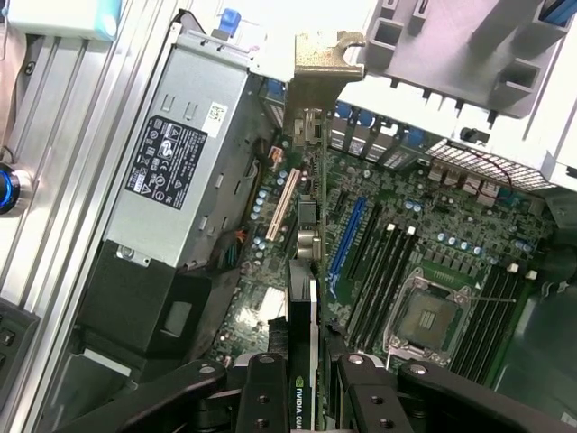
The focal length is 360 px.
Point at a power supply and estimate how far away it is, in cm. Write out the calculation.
Position in the image: (185, 177)
Edge pixels: (156, 259), (234, 48)
Apparent size = √((234 - 156)² + (259 - 48)²) = 225 px
Physical size ≈ 17.5 cm
Distance = focal length × physical size / apparent size = 360 × 17.5 / 225 = 28.0 cm
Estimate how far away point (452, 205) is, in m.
0.393
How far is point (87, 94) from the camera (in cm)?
46.4
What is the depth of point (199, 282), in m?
0.297
